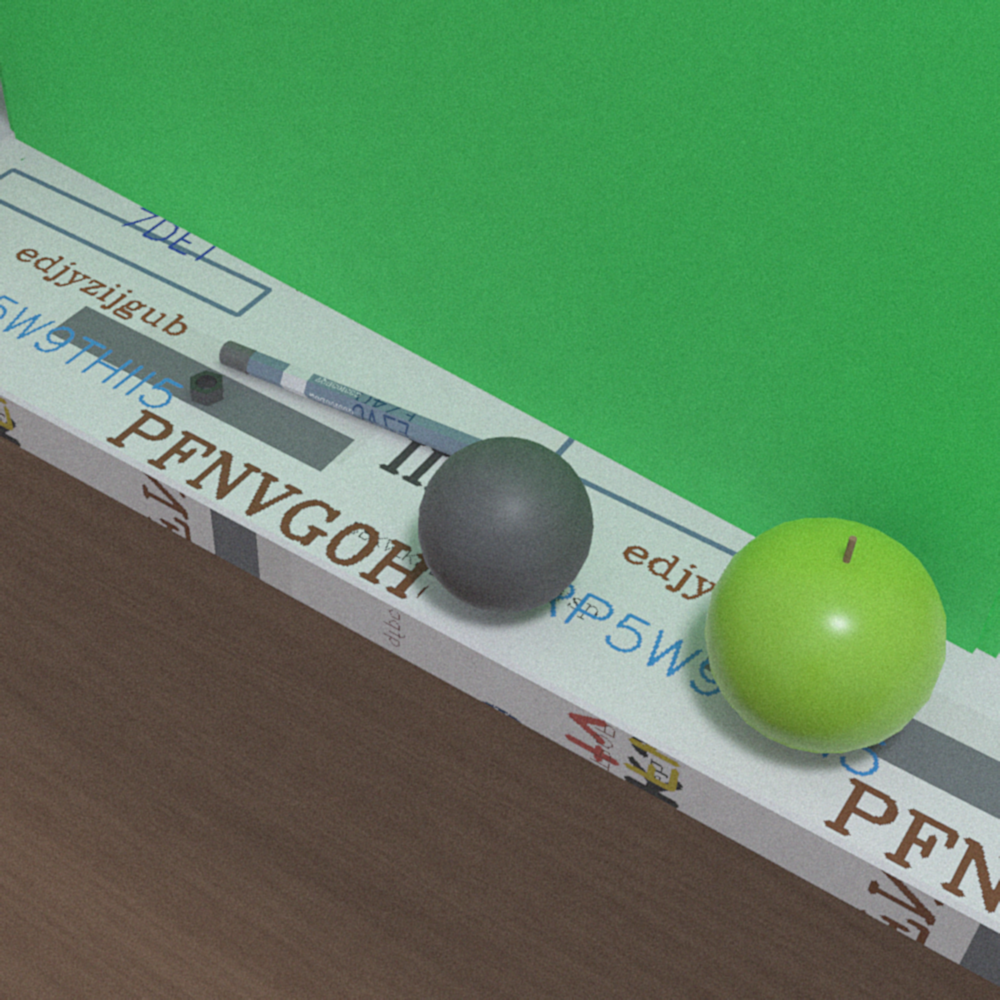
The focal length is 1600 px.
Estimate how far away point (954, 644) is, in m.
0.571
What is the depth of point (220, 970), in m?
1.177
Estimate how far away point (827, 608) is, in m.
0.489
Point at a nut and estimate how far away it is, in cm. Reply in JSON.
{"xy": [206, 382], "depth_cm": 64.5}
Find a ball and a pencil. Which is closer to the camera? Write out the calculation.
Ball: at (505, 524), depth ≈ 52.8 cm
Pencil: at (344, 398), depth ≈ 63.3 cm
Compare the depths: 52.8 < 63.3
Closer: ball
